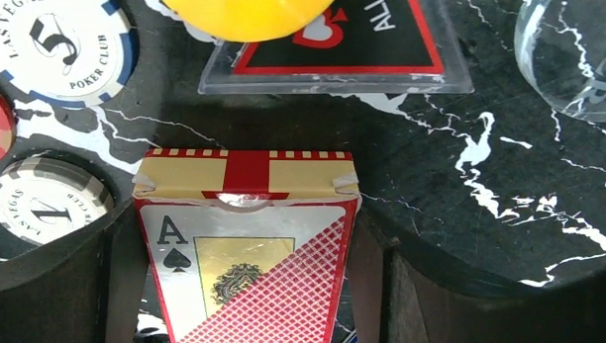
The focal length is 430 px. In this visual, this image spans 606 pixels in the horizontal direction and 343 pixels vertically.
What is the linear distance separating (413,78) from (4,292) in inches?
3.89

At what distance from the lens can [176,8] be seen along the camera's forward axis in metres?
0.092

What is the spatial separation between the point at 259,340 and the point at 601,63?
0.144 meters

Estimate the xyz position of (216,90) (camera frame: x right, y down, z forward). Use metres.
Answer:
(-0.024, -0.022, 0.117)

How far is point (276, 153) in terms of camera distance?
0.429ft

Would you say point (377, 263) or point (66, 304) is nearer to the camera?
point (66, 304)

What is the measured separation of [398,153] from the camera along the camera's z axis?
139 millimetres

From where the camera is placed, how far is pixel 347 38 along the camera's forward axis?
10.2 cm

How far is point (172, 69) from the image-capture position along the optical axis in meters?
0.115

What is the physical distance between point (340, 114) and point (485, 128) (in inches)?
1.77

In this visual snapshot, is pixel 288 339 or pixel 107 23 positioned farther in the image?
pixel 288 339

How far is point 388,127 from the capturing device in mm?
132

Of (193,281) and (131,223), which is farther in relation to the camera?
(193,281)

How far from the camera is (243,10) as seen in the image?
0.090m

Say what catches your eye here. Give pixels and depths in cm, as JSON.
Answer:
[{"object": "red deck", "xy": [248, 248], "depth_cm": 13.3}]

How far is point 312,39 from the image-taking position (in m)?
0.102

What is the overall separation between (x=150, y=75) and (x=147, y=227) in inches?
1.75

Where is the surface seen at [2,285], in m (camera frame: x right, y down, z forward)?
(-0.049, 0.019, 0.067)
